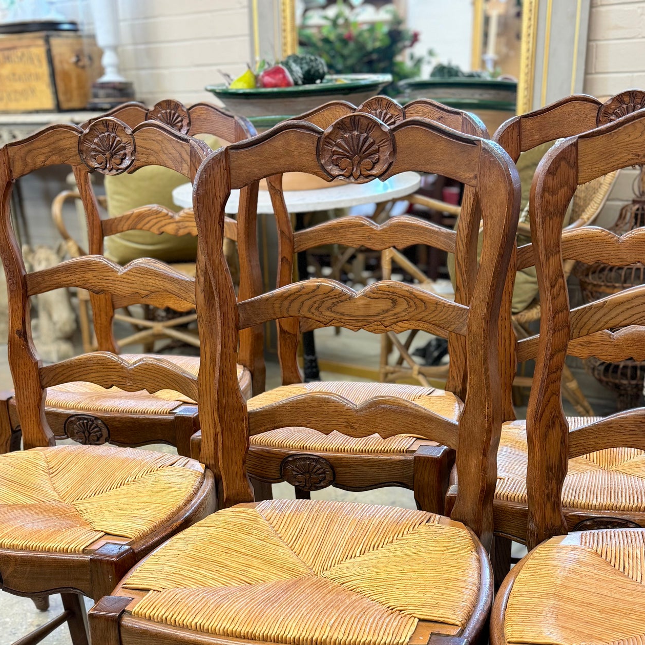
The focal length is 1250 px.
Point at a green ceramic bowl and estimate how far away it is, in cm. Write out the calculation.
Location: (297, 98)
Endpoints: (224, 106), (388, 84)
Apparent size = sqrt((388 - 224)^2 + (106 - 84)^2) = 165 px
Physical size: about 42.5 cm
Depth = focal length * physical size / apparent size = 1250 * 42.5 / 165 = 322.0 cm
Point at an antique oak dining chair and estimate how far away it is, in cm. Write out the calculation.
Location: (339, 448)
Endpoints: (349, 490), (384, 96)
Apparent size = sqrt((384 - 349)^2 + (490 - 96)^2) = 396 px
Physical size: about 67.2 cm
Depth = focal length * physical size / apparent size = 1250 * 67.2 / 396 = 212.1 cm
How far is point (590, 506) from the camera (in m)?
1.82
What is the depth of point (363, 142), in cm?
168.3
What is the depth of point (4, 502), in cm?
190.5
